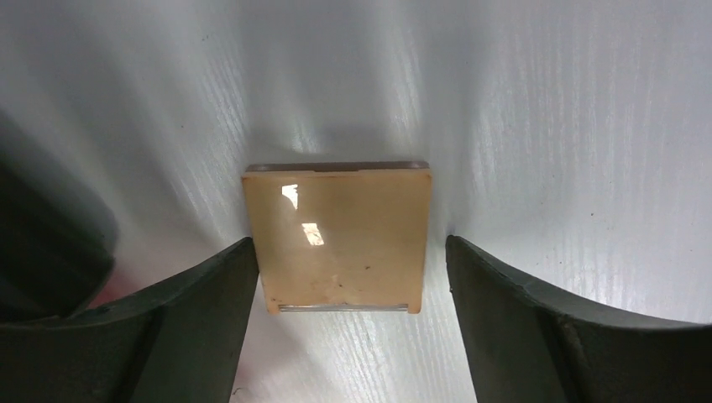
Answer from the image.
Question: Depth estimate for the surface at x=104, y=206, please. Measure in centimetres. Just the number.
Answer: 14

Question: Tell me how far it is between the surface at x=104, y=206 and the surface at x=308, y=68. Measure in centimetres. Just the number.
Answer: 10

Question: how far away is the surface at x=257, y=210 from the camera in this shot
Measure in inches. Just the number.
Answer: 5

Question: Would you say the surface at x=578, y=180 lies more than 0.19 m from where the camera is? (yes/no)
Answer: no

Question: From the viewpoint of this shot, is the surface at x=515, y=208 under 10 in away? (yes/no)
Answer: yes

